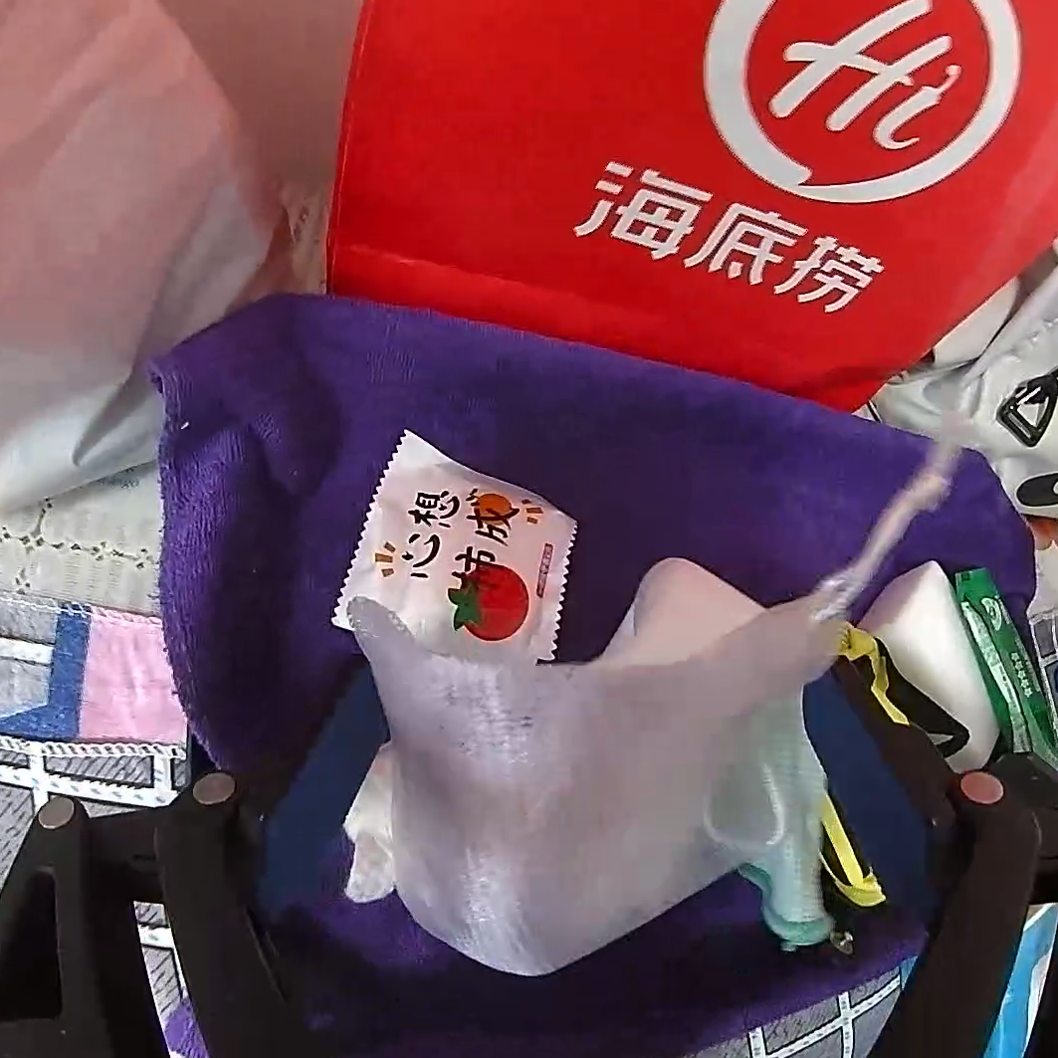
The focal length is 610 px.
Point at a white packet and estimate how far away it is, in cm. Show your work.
Pixel: (460, 551)
Edge pixels: (364, 526), (562, 595)
Span in pixels = sqrt((562 - 364)**2 + (595 - 526)**2) = 210 px
Real span ~ 6.1 cm
Depth = focal length * real span / span in pixels = 610 * 6.1 / 210 = 17.7 cm
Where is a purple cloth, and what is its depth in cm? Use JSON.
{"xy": [289, 407], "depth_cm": 15.0}
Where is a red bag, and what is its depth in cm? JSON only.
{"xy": [732, 93], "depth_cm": 11.6}
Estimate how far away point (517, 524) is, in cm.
18.4
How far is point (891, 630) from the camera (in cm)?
21.0
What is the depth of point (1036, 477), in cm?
28.9
